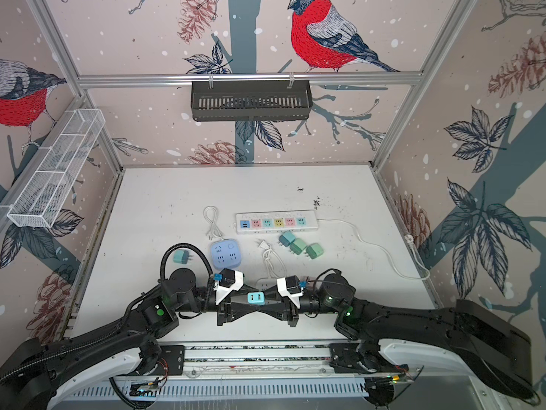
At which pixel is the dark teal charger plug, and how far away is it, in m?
(287, 237), 0.969 m
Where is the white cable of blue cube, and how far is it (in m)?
(211, 213), 1.065 m
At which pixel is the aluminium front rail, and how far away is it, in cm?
(232, 361), 76.1 cm
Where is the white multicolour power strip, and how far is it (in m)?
(277, 222), 1.006 m
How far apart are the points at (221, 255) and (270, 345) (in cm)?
30.3
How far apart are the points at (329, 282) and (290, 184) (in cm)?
59.9
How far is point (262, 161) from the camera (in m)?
1.271
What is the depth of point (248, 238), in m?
0.992
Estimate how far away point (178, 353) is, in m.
0.756
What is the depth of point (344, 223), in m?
1.036
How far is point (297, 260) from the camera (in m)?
0.940
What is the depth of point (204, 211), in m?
1.065
